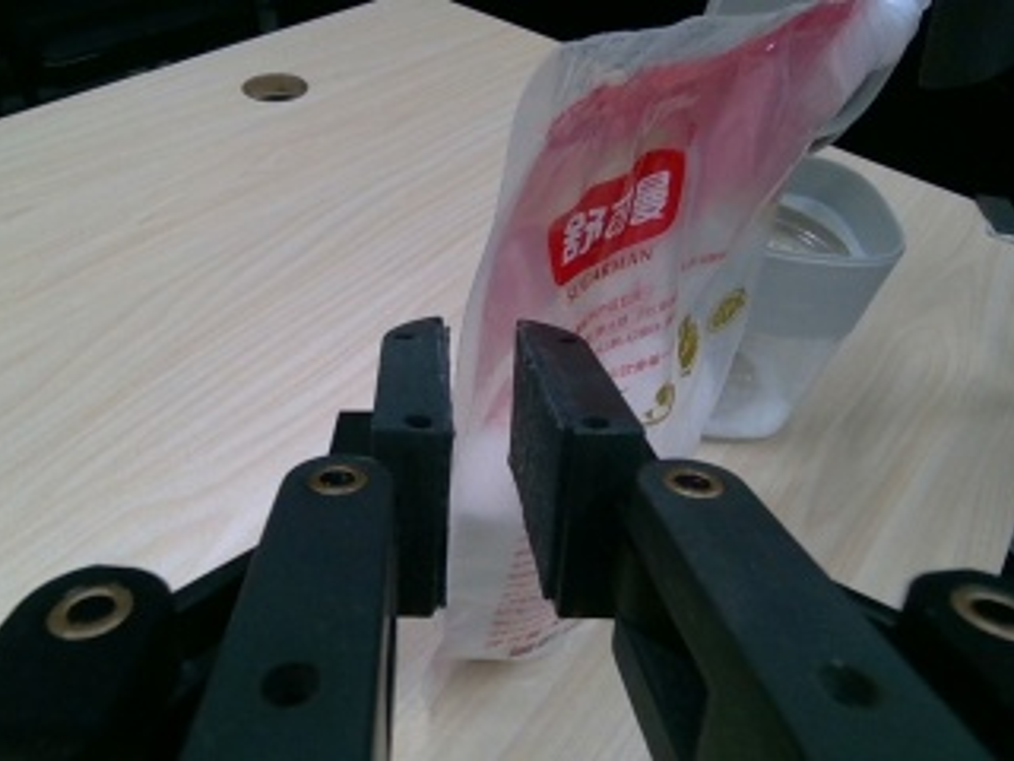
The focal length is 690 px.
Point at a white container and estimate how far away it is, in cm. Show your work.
Pixel: (838, 239)
Opposite edges: (772, 433), (857, 174)
Size in pixels = √((857 - 772)² + (433 - 174)²) = 273 px
Actual size ≈ 11.2 cm
Depth = focal length · actual size / size in pixels = 690 · 11.2 / 273 = 28.3 cm
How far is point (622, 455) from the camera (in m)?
0.080
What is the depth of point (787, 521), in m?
0.283
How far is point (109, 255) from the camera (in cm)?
37.1
